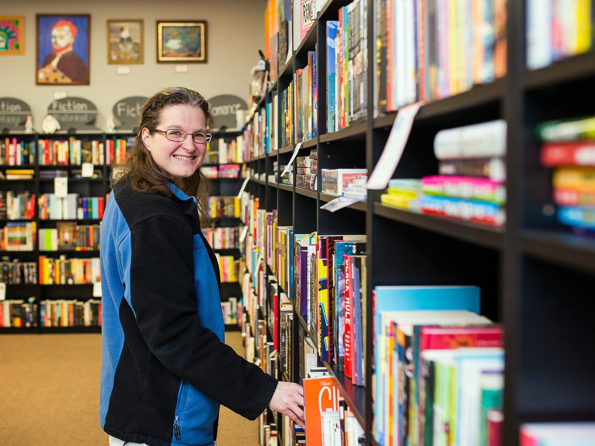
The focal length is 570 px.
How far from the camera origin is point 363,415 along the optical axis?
1.08 m

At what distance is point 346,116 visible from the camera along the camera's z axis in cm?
127

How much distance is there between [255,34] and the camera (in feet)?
22.5

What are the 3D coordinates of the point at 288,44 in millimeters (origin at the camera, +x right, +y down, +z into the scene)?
(-39, -746, 2377)

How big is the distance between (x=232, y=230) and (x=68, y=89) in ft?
8.55

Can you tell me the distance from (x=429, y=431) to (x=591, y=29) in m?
0.51

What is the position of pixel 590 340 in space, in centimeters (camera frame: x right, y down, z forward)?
(27, 11, 53)

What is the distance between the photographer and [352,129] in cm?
118

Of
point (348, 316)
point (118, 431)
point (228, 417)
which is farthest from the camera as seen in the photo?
point (228, 417)

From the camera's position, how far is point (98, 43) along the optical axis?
6785mm

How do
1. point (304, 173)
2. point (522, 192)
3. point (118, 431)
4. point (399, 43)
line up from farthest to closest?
point (304, 173) > point (118, 431) > point (399, 43) > point (522, 192)

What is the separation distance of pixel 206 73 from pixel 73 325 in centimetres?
329

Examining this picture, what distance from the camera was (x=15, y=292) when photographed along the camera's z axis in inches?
263

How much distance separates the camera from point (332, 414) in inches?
54.6

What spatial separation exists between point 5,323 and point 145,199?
571cm

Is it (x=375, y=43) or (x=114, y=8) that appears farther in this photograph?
(x=114, y=8)

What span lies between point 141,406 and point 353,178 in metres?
0.85

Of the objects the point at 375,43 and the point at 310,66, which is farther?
the point at 310,66

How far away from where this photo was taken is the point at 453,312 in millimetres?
953

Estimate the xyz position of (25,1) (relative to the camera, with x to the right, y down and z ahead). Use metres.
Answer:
(-3.19, -2.60, 6.70)

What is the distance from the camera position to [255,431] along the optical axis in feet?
12.5

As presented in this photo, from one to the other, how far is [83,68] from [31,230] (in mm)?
2001

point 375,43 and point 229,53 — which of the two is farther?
point 229,53
